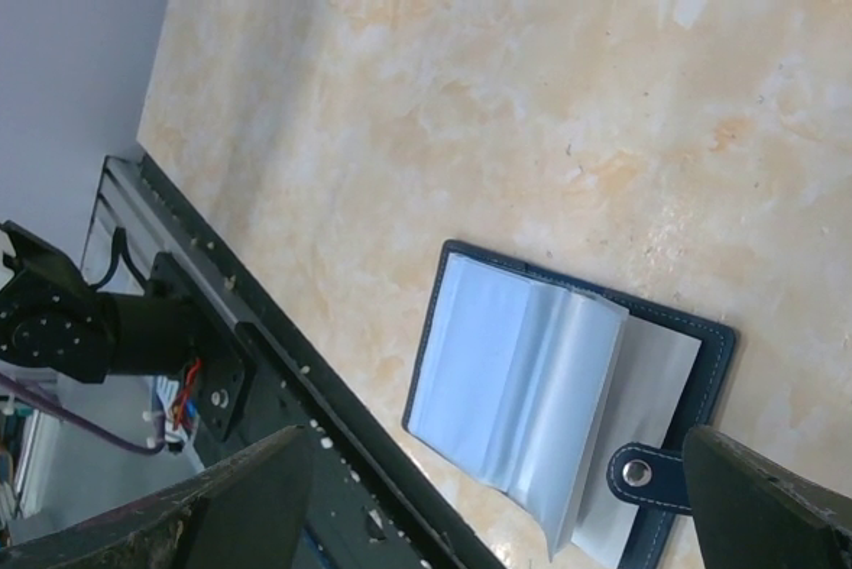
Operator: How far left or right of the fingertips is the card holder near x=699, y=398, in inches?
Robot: Right 2.8 in.
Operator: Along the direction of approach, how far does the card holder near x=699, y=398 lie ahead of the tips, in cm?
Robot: 5.2 cm.
